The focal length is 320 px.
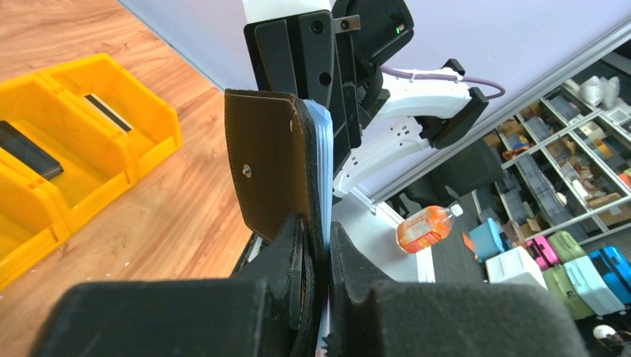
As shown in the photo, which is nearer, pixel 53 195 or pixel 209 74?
pixel 53 195

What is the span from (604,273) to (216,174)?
4084 millimetres

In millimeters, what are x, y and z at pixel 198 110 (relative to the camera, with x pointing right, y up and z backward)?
(-268, 156, -699)

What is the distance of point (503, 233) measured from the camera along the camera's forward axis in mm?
4081

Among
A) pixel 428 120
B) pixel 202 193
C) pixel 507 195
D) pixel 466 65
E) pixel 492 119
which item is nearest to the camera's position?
pixel 428 120

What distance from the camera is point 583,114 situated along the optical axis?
465.2cm

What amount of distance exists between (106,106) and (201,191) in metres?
0.21

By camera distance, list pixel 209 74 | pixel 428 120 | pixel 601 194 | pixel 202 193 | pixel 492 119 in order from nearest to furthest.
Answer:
1. pixel 428 120
2. pixel 202 193
3. pixel 492 119
4. pixel 209 74
5. pixel 601 194

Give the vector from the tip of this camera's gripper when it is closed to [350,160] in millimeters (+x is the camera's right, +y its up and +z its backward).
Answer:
(55, 58, -438)

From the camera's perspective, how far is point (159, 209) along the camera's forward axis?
1.677ft

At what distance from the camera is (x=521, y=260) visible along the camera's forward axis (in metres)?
3.42

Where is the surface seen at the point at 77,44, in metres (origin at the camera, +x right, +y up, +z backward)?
(-0.443, 0.251, -0.578)

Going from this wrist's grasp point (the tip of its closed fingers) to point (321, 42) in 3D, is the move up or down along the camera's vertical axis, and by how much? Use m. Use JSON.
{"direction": "up", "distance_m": 0.106}

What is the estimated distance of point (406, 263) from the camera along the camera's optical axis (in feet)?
3.11

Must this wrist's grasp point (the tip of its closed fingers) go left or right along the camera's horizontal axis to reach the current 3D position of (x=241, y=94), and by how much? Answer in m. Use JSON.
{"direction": "left", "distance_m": 0.035}

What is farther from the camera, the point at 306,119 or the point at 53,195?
the point at 53,195

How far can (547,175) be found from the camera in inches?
177.32

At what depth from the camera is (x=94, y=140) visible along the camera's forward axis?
442 millimetres

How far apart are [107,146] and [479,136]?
80.2cm

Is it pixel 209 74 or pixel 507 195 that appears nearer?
pixel 209 74

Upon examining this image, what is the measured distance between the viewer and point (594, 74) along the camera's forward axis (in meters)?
5.03

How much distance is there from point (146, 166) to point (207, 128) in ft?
0.71

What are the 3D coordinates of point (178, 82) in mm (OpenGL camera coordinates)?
(-314, 218, -705)

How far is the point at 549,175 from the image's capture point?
4477 millimetres

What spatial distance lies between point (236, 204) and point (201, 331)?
61.9cm

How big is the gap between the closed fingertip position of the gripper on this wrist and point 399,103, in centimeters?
30.0

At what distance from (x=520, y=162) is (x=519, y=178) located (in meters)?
0.24
